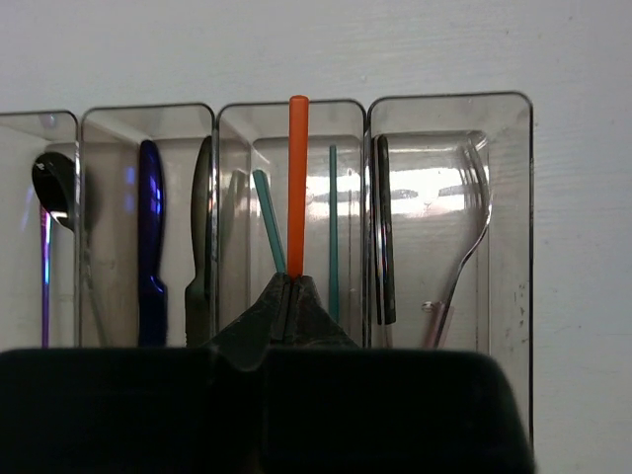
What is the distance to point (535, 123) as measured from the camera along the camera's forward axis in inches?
9.39

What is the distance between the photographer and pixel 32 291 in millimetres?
275

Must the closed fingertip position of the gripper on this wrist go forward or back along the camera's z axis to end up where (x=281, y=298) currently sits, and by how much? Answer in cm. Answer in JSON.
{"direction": "back", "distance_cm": 3.5}

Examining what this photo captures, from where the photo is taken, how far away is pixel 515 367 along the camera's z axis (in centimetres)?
23.3

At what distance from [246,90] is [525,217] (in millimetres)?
198

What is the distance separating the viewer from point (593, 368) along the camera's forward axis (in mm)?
233

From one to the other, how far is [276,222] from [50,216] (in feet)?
0.54

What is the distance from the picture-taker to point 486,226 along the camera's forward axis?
0.24m

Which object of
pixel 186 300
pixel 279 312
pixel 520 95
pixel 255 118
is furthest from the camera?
pixel 186 300

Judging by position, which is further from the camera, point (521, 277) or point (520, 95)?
point (521, 277)

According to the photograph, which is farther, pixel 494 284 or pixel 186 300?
pixel 186 300

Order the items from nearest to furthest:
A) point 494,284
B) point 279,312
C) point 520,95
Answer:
point 279,312 → point 520,95 → point 494,284

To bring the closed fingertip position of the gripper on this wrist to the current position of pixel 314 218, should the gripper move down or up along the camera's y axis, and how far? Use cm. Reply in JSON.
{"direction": "up", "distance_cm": 3.1}

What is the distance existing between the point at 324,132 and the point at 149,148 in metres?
0.12

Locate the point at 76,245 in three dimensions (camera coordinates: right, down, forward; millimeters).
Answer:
(-161, 3, 266)

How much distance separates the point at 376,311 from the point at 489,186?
10.5 centimetres

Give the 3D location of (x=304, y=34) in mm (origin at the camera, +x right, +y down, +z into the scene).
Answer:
(-3, -138, 258)

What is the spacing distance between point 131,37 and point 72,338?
0.22 m

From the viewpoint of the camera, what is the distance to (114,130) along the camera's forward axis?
0.793ft

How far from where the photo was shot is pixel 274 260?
10.19 inches

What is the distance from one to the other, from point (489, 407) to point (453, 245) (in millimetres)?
226

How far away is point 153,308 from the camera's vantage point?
266mm

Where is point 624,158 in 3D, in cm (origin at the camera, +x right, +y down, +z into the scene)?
(19.1, -5.0, 23.1)

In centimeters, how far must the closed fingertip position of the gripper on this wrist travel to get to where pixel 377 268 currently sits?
10.5

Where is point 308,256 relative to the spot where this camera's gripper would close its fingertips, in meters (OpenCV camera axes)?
(0.005, -0.007, 0.107)

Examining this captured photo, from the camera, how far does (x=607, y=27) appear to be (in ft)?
0.77

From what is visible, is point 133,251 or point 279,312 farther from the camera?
point 133,251
